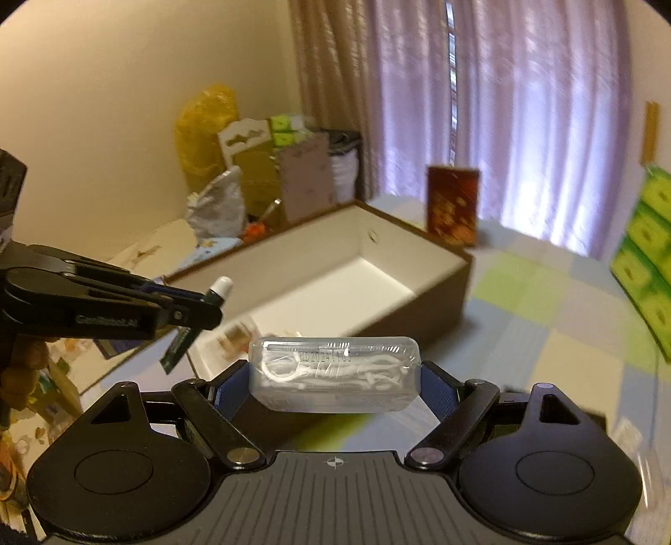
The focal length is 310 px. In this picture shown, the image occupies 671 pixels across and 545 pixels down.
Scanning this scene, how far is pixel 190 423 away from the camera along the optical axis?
69mm

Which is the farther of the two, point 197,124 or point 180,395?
point 197,124

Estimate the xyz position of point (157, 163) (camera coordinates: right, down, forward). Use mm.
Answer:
(-914, -655, 1368)

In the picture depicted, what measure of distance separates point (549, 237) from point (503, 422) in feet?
5.22

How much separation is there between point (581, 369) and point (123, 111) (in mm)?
1859

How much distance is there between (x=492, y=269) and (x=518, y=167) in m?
1.08

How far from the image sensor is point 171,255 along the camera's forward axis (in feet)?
4.13

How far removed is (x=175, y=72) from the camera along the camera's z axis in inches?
46.94

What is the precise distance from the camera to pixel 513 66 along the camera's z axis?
93.5 cm

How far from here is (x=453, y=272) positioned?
1.101 ft

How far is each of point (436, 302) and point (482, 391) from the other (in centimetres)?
26.9

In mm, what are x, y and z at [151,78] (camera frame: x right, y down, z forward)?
(-912, -1063, 1117)

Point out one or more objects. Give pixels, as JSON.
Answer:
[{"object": "clear floss-pick case", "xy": [334, 373]}]

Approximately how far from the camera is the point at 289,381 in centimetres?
11.7

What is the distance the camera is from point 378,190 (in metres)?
1.72

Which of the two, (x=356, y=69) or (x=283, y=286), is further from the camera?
(x=356, y=69)

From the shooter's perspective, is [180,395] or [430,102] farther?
[430,102]

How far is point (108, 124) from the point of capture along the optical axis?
1.08m
